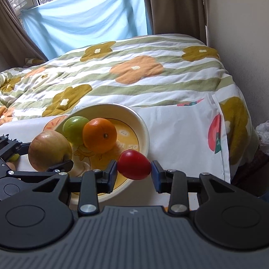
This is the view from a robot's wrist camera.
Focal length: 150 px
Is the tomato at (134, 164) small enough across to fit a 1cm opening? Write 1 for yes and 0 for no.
0
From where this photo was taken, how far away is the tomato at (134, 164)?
13.3cm
